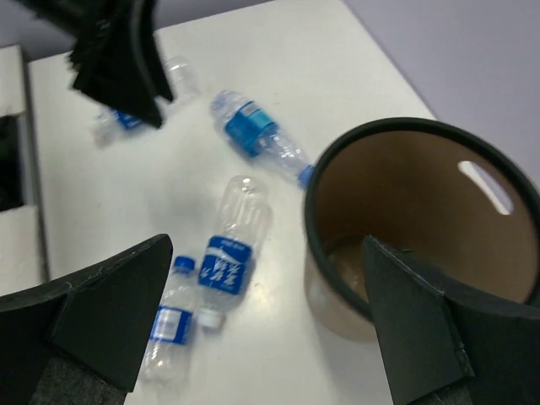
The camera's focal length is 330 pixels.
<question>Is the gripper's fingertip position past the blue-capped bottle located at 165,362 after moving 47mm forward? Reply YES or NO.</question>
<answer>YES</answer>
<question>Regarding the picture, is the blue-capped bottle located at 165,362 down or up from the label located at 225,261?</question>
<answer>down</answer>
<question>which direction does the blue-capped bottle located at 165,362 need to go to line up with the gripper, right or left as seen in the picture?</question>
<answer>right</answer>
<question>Looking at this image, would you say the label located at 225,261 sits to the right of the gripper? Reply YES or NO.</question>
<answer>NO</answer>
